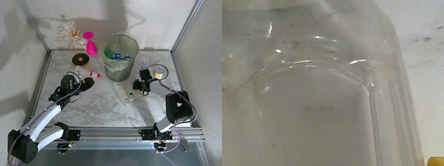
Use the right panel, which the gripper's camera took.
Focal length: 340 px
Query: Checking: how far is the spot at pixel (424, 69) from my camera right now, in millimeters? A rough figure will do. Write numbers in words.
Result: one hundred twenty-five millimetres
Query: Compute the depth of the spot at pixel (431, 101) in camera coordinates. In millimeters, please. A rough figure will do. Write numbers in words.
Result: one hundred twenty-seven millimetres
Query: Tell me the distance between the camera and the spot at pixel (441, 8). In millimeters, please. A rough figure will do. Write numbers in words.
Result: one hundred twenty-one millimetres
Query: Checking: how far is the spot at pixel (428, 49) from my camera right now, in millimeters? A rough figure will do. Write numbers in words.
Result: one hundred twenty-four millimetres
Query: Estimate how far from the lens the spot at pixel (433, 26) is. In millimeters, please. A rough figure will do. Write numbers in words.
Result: one hundred twenty-three millimetres
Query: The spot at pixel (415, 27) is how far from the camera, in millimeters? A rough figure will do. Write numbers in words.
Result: one hundred twenty-three millimetres
